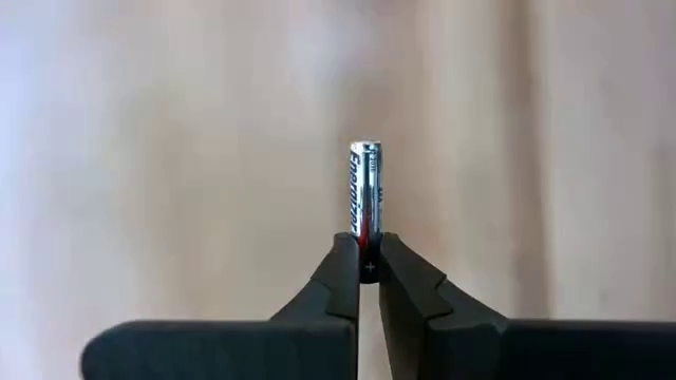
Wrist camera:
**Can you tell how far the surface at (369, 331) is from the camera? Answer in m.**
0.145 m.

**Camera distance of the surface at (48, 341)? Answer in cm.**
13.7 cm.

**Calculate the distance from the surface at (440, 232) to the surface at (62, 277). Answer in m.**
0.153 m.

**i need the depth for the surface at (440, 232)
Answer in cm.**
14.1 cm.

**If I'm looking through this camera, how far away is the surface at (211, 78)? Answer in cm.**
12.9 cm.

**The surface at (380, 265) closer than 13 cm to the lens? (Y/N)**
Y.

